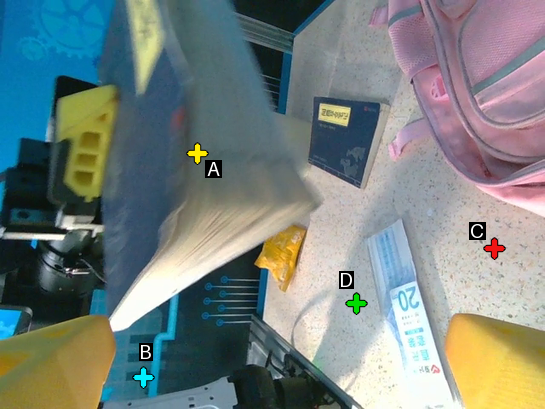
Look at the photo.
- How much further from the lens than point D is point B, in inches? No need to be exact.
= 10
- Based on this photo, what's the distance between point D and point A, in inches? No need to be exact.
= 19
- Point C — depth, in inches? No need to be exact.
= 13
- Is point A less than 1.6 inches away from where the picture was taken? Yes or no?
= no
